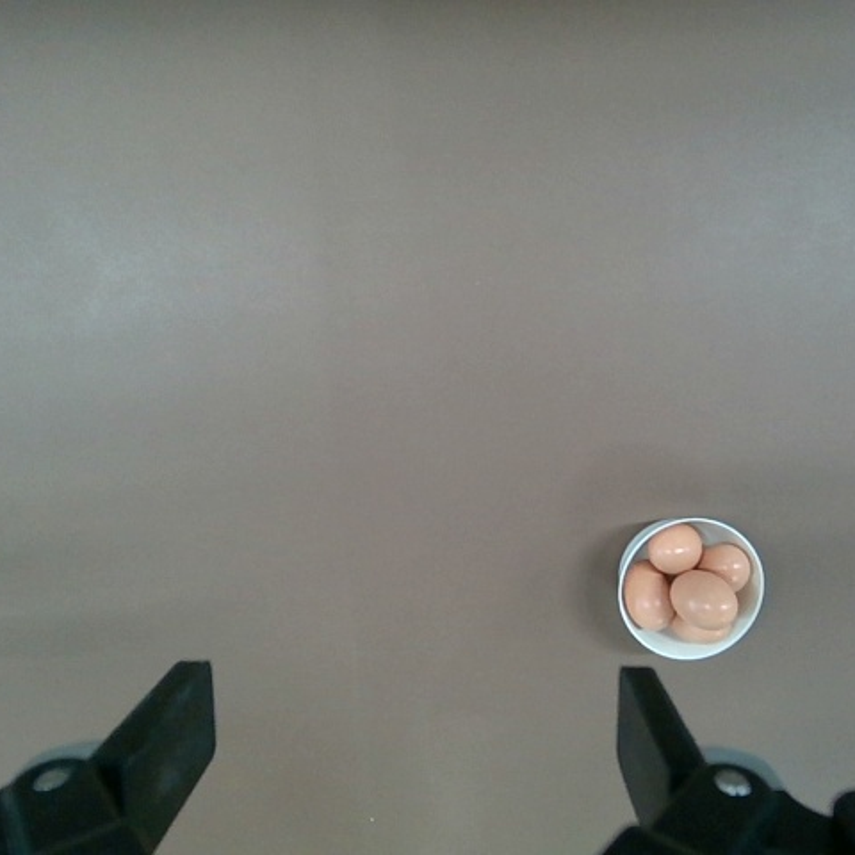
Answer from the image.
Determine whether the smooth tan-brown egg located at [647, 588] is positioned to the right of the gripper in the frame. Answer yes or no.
yes
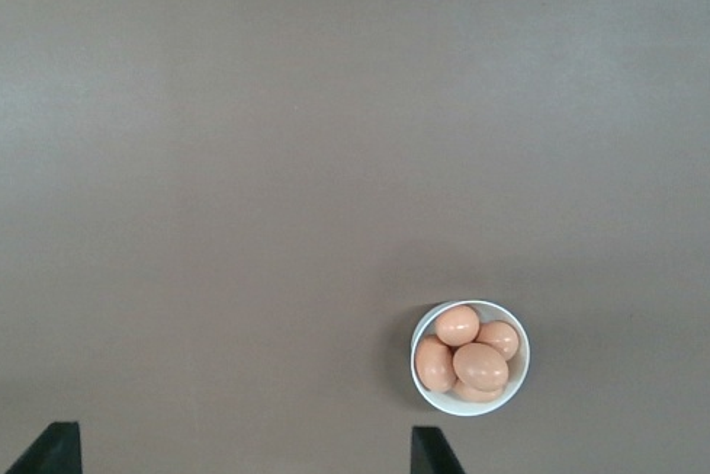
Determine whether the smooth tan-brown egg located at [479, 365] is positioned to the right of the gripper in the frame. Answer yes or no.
yes
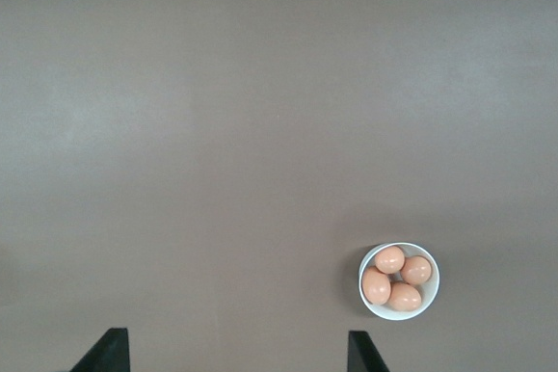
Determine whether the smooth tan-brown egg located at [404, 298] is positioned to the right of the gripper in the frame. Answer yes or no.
yes
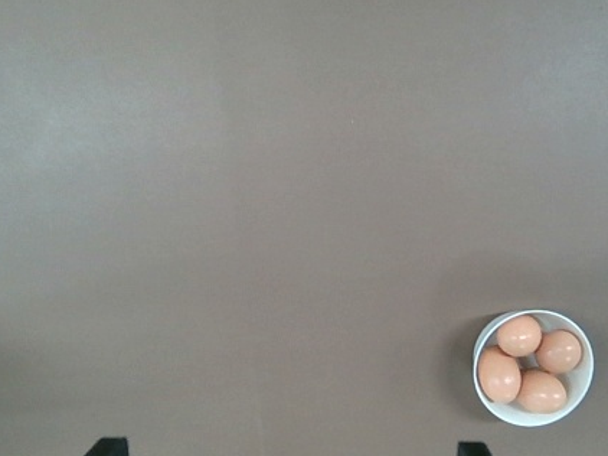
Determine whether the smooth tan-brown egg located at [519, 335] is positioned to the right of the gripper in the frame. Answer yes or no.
yes
